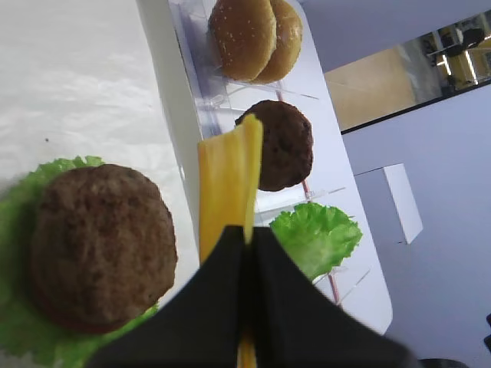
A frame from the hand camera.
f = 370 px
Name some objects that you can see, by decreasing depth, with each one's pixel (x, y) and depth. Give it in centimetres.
white tray: [219, 100]; 40.0 cm
green lettuce leaf: [316, 237]; 36.2 cm
brown burger patty: [288, 140]; 35.4 cm
white tray: [77, 78]; 27.2 cm
brown burger patty: [103, 251]; 20.6 cm
green lettuce leaf: [24, 330]; 18.3 cm

